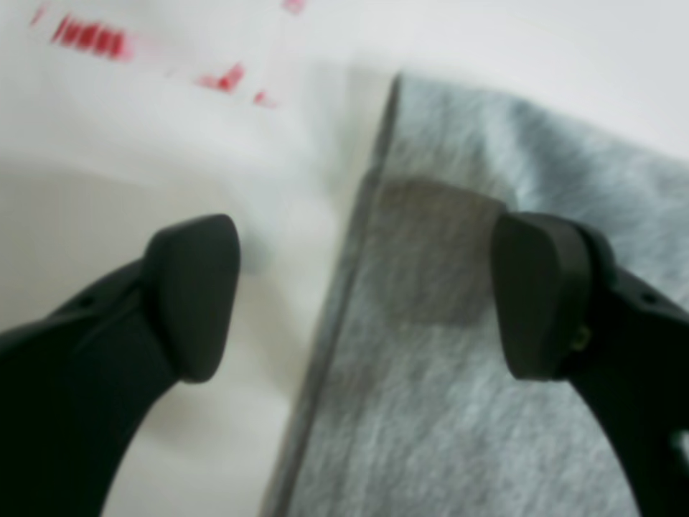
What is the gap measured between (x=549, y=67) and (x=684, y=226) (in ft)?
0.224

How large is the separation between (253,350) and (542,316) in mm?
88

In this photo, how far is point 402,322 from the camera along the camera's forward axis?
0.404 ft

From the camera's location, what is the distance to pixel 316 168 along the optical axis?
0.128m

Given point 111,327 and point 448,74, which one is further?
point 448,74

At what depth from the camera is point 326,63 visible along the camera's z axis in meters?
0.131

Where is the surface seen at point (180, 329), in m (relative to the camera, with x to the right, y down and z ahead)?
(-0.033, 0.014, 0.081)

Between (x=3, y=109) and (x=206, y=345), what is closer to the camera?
(x=206, y=345)

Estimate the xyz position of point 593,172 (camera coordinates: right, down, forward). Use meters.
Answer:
(0.081, -0.028, 0.120)

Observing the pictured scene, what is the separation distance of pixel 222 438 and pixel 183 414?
1.4 cm

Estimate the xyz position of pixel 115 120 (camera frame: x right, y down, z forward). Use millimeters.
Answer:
(-75, -46, 135)

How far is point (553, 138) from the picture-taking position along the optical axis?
0.399 ft

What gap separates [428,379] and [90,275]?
4.47 inches

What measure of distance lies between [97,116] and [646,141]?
0.600 ft

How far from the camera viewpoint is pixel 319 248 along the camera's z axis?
0.127m

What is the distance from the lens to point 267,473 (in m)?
0.124

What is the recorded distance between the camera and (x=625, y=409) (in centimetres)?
6.5

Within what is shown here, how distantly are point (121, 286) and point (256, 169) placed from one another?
0.214 ft

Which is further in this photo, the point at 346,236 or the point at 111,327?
the point at 346,236

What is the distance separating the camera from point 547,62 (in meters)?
0.127

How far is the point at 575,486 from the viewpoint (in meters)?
0.115
